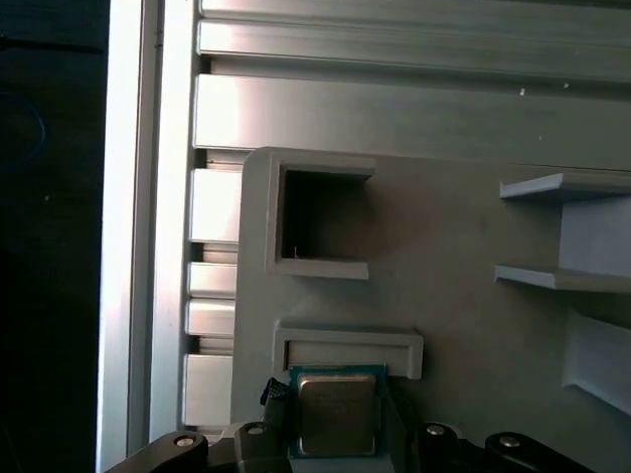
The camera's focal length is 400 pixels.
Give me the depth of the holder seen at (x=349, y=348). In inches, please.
Approximately 6.1 in.
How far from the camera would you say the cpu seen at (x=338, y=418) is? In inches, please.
Approximately 5.9 in.
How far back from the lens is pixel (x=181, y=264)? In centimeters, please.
Approximately 17.0 cm.
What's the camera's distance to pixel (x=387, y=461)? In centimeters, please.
Approximately 15.7 cm.
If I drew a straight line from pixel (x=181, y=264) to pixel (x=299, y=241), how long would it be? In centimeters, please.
Approximately 5.2 cm.
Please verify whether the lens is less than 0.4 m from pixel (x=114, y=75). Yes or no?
Yes.
